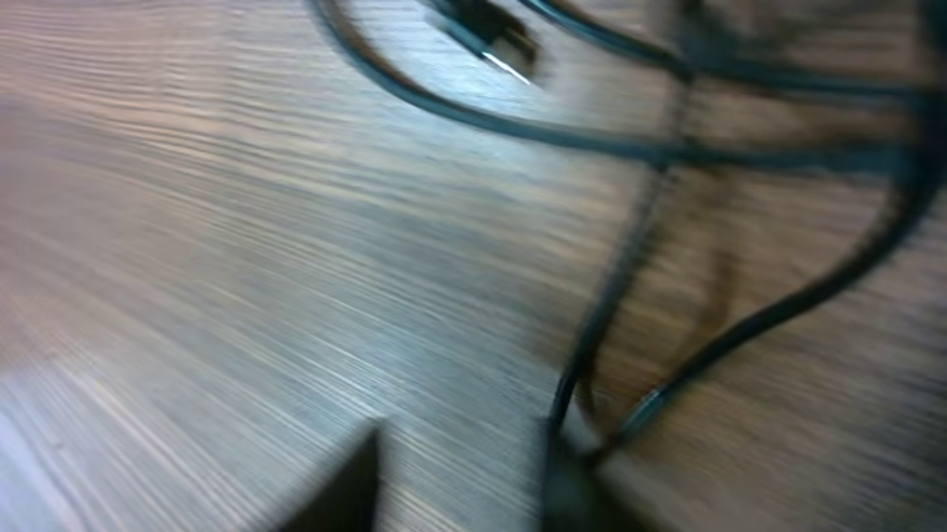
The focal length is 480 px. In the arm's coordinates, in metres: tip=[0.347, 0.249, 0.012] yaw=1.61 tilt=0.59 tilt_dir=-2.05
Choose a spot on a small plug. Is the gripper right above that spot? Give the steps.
Small plug: pixel (478, 22)
Where the gripper would land: (517, 398)
Offset right in the image ≈ -0.010 m
Offset up in the image ≈ 0.085 m
Image right, in the arm's axes = (cos(yaw), sin(yaw)) = (cos(1.61), sin(1.61)) = (-0.039, 0.999)
Image up, in the arm's axes = (-sin(yaw), cos(yaw)) = (-0.999, -0.039)
Move = offset right × image right + offset up × image up = -0.010 × (-0.039, 0.999) + 0.085 × (-0.999, -0.039) = (-0.085, -0.013) m
Target = tip + move = (0.347, 0.249) + (-0.085, -0.013) = (0.262, 0.236) m
Length of the move = √((-0.085)² + (-0.013)²) = 0.086 m
Lined up (within 0.02 m)? 0.086 ≥ 0.02, so no
